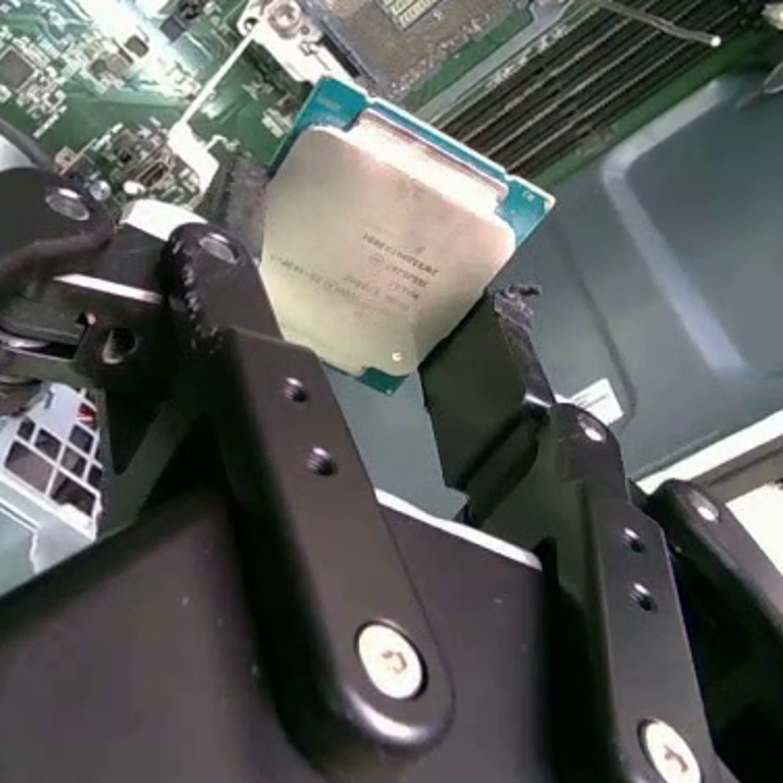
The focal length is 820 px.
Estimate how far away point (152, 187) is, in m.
0.315
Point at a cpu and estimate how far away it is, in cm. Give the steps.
Location: (393, 256)
Endpoints: (269, 181), (476, 300)
Size in the image = sqrt((476 - 269)**2 + (300 - 181)**2) = 239 px
Physical size ~ 4.3 cm
Distance from the camera = focal length * physical size / size in the image = 820 * 4.3 / 239 = 14.8 cm
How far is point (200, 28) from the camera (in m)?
0.279
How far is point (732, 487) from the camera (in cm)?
18.8
